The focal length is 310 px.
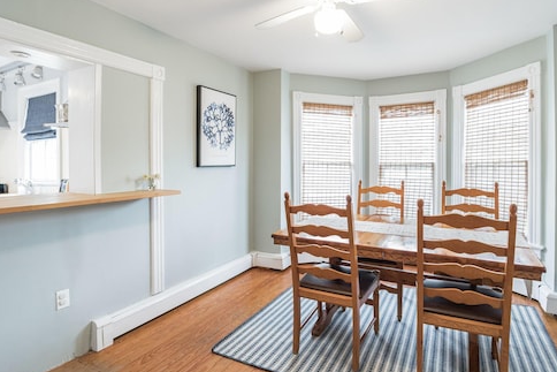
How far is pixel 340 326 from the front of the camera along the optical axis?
252 centimetres

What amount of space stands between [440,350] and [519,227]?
168 cm

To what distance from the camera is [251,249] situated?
13.3 feet

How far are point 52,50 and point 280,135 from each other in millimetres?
2279

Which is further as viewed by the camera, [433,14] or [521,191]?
[521,191]

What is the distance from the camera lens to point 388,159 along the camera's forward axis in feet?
13.2

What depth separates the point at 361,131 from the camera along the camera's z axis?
13.5 feet

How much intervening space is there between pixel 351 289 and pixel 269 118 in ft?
8.16

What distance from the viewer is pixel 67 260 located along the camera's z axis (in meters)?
2.25

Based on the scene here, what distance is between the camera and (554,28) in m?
2.28

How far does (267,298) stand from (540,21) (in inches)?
134

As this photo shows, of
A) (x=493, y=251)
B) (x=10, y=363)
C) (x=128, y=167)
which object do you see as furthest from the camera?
(x=128, y=167)

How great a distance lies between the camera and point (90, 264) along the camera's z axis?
2.38 metres

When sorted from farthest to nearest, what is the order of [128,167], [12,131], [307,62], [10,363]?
[12,131]
[307,62]
[128,167]
[10,363]

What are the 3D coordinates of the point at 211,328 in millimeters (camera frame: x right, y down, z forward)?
(-518, 1131, 2613)

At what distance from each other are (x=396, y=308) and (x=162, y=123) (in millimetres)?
2674

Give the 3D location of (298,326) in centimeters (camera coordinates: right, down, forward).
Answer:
(15, 95, 215)

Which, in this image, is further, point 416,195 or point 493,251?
point 416,195

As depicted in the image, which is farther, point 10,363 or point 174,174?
point 174,174

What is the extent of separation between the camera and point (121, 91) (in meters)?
2.50

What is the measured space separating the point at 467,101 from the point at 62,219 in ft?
13.2

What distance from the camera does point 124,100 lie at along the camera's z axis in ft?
8.30

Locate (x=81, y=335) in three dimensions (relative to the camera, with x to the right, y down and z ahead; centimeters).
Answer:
(-133, 102, 234)
